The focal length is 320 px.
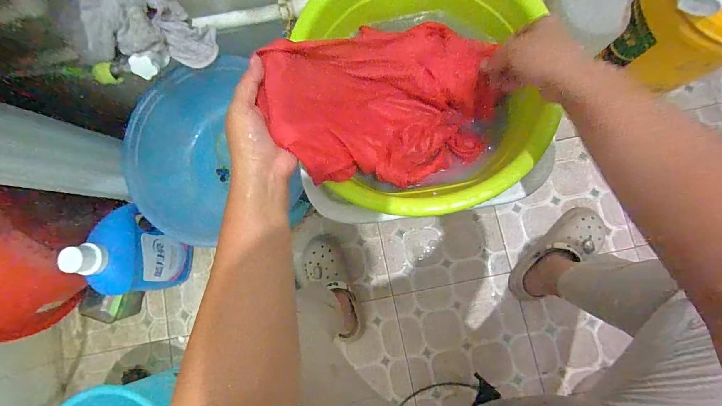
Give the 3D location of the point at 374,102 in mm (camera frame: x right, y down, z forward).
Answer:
(18, -129, 413)

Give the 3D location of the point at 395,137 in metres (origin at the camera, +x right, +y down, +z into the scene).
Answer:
(0.046, -0.088, 0.434)

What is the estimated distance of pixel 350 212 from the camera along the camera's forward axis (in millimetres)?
431

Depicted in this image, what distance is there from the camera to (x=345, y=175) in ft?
1.263

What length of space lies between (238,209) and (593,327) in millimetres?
881

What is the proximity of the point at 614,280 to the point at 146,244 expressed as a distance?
3.008ft

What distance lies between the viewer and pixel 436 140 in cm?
44.0

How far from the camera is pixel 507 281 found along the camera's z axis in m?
0.794

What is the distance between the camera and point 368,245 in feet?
2.727

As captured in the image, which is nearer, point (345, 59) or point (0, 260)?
point (345, 59)

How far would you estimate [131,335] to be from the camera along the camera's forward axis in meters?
0.867

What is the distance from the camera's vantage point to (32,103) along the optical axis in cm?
54.8

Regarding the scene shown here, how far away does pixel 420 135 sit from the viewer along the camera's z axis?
1.433 feet

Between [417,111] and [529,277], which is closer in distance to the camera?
[417,111]

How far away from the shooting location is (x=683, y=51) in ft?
1.961

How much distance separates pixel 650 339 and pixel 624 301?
0.154m

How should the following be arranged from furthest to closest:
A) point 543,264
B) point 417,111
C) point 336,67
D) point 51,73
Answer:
point 543,264 → point 51,73 → point 417,111 → point 336,67

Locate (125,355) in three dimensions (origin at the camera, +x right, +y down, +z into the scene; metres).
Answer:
(-0.638, 0.413, 0.868)

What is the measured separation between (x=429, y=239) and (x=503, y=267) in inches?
7.53

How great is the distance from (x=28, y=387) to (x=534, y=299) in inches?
48.41

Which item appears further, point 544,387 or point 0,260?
point 544,387

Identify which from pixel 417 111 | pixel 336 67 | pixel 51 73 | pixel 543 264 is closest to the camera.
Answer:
pixel 336 67

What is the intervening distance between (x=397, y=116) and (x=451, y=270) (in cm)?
51.1
